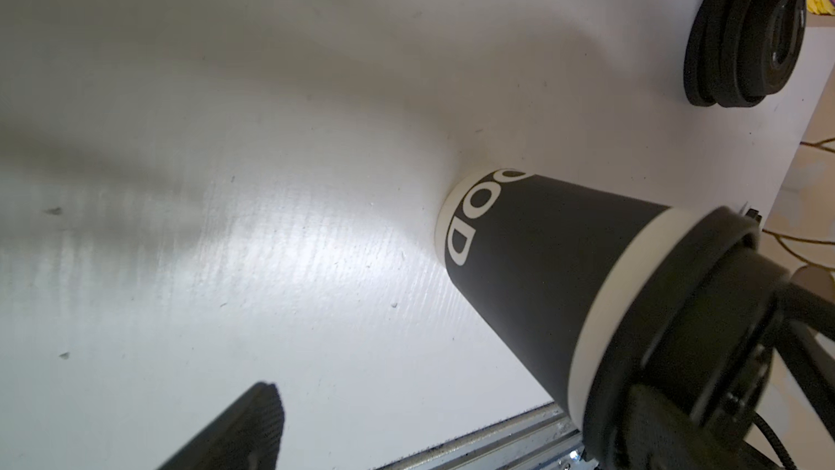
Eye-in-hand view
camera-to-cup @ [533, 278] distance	13.1 centimetres
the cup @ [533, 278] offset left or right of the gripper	2.8 centimetres to the right
